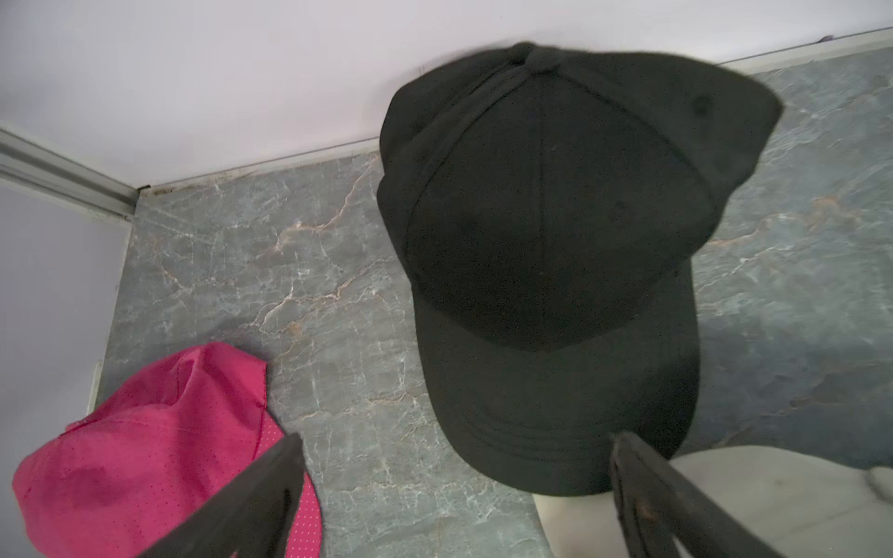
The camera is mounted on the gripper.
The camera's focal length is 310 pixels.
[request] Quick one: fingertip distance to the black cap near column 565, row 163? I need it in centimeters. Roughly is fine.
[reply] 11
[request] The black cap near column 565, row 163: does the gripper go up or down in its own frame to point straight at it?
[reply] up
